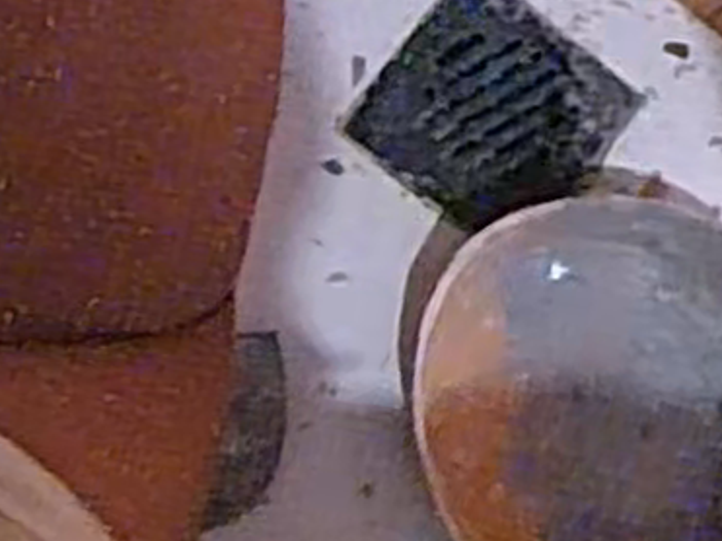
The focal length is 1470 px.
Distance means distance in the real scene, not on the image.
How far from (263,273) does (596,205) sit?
0.163m

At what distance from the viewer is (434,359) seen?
698mm

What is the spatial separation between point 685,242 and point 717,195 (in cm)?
4.6

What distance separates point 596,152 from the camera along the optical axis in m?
0.742

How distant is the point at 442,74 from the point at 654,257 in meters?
0.139

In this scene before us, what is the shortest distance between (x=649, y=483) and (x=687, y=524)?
2.7cm

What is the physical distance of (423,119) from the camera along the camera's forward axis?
0.737 m

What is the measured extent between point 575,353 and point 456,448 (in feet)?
0.244

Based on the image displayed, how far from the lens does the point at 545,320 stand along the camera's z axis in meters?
0.710

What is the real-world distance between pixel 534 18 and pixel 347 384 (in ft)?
0.679

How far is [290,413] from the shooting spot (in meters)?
0.698

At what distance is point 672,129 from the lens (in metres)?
0.742

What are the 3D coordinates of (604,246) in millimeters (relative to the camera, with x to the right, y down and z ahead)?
(117, -11, 707)

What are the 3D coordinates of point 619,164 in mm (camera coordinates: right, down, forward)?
(130, -53, 743)

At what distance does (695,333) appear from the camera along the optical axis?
28.13 inches

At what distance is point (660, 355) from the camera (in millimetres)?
717

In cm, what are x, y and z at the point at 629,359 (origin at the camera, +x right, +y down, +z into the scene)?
(13.1, 4.3, 71.7)

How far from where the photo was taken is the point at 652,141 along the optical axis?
742 mm
